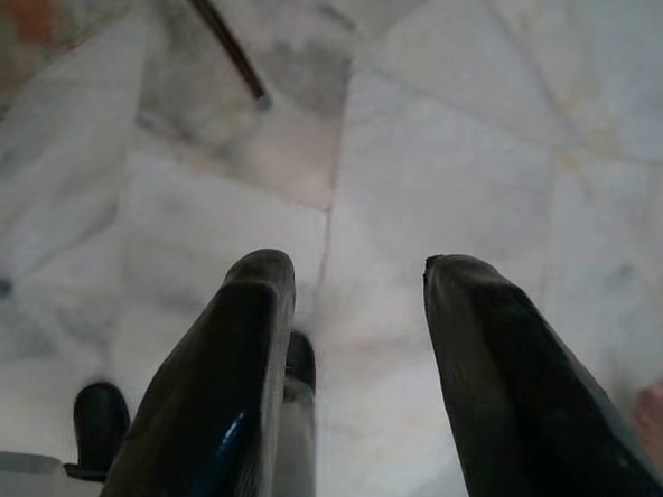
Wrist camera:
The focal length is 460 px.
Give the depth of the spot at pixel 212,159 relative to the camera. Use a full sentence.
Seen from the camera, the spot at pixel 212,159 lies at a depth of 657 millimeters.
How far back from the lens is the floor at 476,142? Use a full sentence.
Relative to the camera, the floor at 476,142 sits at a depth of 672 millimeters.
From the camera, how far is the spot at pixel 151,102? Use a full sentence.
The camera is separated from the spot at pixel 151,102 by 662 millimeters.
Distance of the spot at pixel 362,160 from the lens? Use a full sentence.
Looking through the camera, the spot at pixel 362,160 is about 663 millimeters away.
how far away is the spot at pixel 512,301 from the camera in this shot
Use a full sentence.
The camera is separated from the spot at pixel 512,301 by 70 millimeters.
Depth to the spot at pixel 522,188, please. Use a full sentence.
The photo places the spot at pixel 522,188 at a depth of 672 millimeters.
